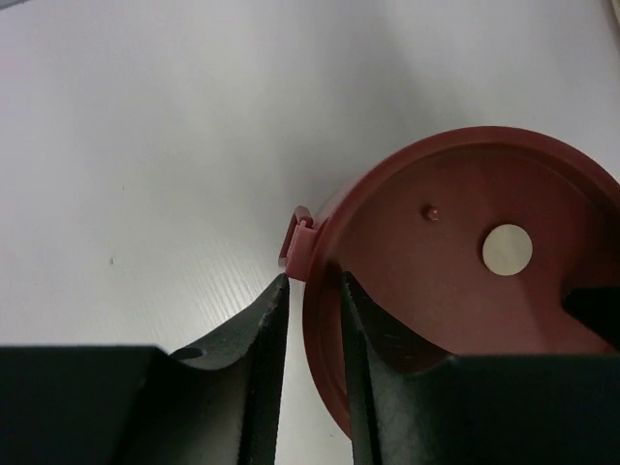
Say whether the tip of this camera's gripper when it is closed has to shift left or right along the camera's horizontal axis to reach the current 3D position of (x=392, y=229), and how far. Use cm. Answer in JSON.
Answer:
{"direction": "right", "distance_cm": 3.3}

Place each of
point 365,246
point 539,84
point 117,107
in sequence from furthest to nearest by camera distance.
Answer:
point 539,84 → point 117,107 → point 365,246

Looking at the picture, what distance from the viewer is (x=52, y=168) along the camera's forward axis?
28.9 centimetres

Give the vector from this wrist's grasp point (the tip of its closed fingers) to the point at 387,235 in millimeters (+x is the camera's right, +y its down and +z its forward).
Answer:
(31, -18, 3)

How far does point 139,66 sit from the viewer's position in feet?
0.948

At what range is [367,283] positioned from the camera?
154 mm

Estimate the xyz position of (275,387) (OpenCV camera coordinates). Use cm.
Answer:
(-1.1, 4.2, 10.3)

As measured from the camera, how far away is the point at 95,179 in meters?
0.291

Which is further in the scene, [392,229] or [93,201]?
[93,201]

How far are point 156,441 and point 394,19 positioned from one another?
1.092 feet

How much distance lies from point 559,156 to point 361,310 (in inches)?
4.15

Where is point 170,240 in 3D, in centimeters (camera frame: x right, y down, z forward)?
(-11.3, 0.5, 29.7)

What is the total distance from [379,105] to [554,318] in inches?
8.09

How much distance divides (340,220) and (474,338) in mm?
76

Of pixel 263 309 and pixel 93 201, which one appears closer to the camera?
pixel 263 309

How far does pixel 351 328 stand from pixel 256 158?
0.222 m

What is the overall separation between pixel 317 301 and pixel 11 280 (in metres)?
0.277

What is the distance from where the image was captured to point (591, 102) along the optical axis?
314 millimetres

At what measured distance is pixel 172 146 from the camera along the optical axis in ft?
0.963

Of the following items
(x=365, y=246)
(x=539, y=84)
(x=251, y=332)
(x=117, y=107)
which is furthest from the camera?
(x=539, y=84)

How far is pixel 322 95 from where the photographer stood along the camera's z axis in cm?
29.9

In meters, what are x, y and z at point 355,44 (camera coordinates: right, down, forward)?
(0.031, -0.150, 0.298)

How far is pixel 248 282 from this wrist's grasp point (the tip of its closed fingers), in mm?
164

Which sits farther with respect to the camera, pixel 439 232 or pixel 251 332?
pixel 439 232

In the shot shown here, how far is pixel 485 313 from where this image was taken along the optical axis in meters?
0.157

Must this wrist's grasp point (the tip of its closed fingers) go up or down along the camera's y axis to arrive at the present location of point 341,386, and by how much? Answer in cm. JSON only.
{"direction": "down", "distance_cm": 4.3}

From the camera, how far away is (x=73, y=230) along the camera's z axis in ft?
0.958
